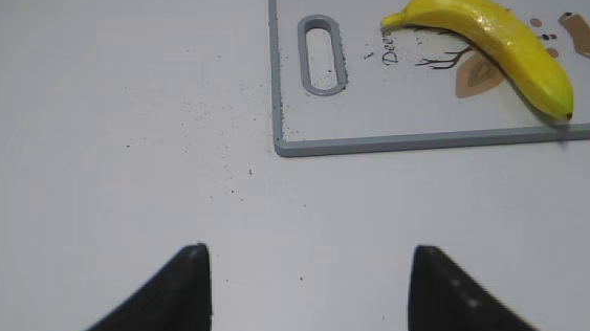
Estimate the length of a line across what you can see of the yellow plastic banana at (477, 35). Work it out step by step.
Physical size ≈ 16.2 cm
Opposite edges: (411, 1), (570, 83)
Size in pixels = sqrt((570 - 411)^2 + (83 - 1)^2) = 179 px
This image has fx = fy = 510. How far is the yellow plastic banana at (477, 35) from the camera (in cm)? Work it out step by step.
Distance = focal length * physical size / size in pixels = 510 * 16.2 / 179 = 46.2 cm
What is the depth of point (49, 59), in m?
0.525
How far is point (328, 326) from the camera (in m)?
0.338
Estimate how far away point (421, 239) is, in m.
0.372
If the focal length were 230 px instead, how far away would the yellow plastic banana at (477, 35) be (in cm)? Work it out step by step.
Distance = focal length * physical size / size in pixels = 230 * 16.2 / 179 = 20.8 cm
